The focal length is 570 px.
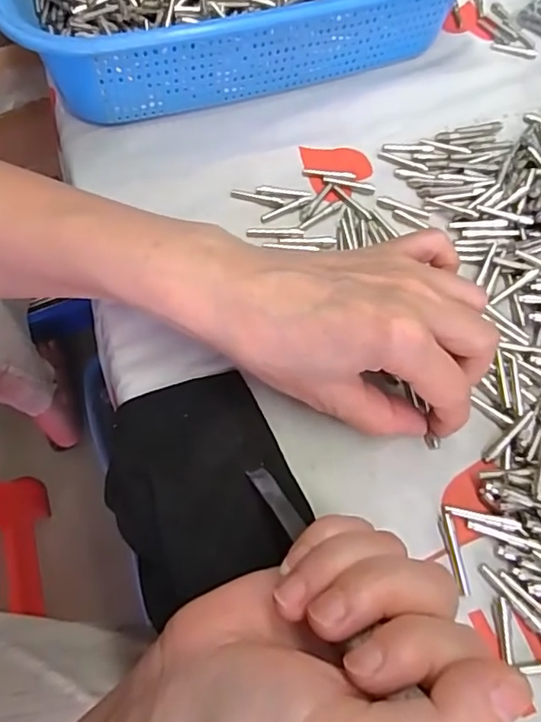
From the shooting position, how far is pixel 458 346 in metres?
0.226

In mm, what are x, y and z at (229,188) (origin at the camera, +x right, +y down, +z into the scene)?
(-23, -99, 301)

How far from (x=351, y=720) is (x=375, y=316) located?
116 mm

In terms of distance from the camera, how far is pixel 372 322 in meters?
0.203

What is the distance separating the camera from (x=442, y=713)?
15.7cm

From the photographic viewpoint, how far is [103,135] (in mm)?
310

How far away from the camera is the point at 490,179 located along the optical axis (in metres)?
0.303

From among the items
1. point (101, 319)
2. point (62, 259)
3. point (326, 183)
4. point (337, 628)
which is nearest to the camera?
point (337, 628)

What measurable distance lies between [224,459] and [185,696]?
0.292ft

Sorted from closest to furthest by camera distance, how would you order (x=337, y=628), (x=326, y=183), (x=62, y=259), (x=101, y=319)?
(x=337, y=628), (x=62, y=259), (x=101, y=319), (x=326, y=183)

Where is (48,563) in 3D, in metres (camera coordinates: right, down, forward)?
(-0.349, 0.297, 0.944)

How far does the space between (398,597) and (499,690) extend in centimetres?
3.2

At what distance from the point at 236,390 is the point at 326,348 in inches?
2.53

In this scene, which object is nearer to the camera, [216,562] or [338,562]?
[338,562]

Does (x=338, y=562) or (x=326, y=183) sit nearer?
(x=338, y=562)

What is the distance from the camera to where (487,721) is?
156 millimetres

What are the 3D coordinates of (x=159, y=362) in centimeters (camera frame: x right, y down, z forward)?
(-5.2, -0.4, 26.3)

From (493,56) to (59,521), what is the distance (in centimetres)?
90.8

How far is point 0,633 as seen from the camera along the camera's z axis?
46.8cm

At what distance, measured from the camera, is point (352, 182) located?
1.005 feet

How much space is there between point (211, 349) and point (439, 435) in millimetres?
107

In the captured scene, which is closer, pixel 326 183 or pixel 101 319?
pixel 101 319

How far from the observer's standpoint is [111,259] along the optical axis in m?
0.220
